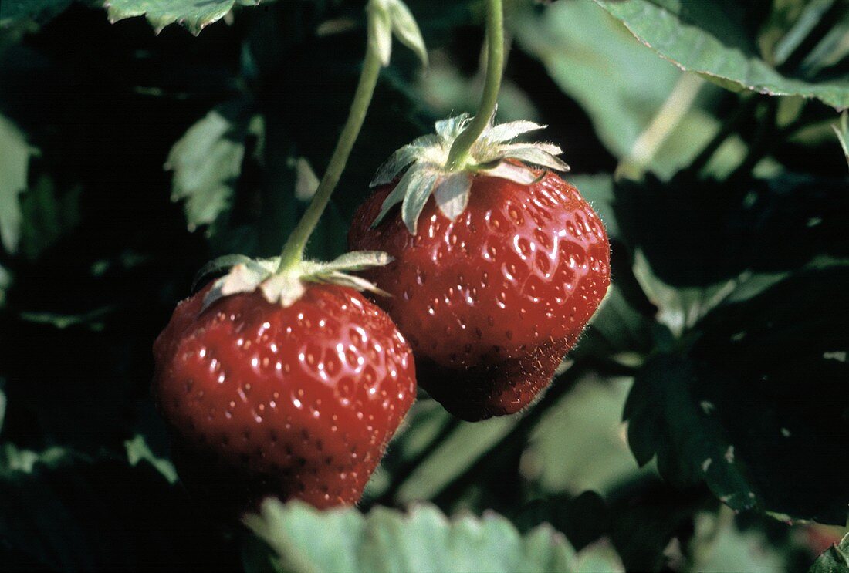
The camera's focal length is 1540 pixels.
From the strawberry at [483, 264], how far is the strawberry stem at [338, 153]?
Looks like 27 mm.
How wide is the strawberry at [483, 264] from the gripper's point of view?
Around 31 mm across.
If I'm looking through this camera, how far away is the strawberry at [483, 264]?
About 204 mm.
